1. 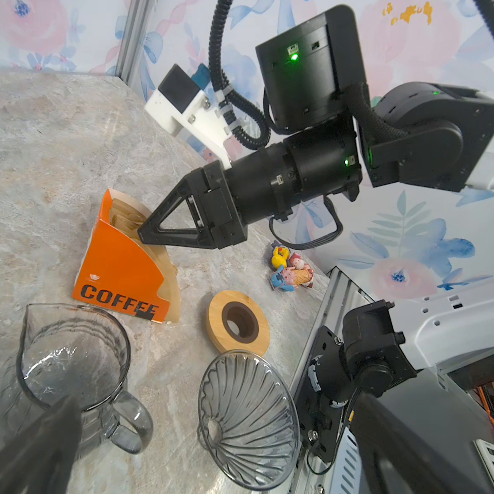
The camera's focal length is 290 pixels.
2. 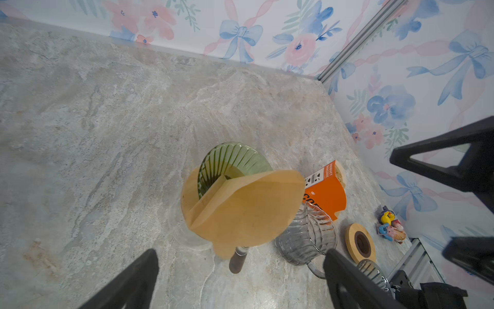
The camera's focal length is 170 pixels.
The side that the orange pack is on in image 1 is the left.
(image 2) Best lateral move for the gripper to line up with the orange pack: right.
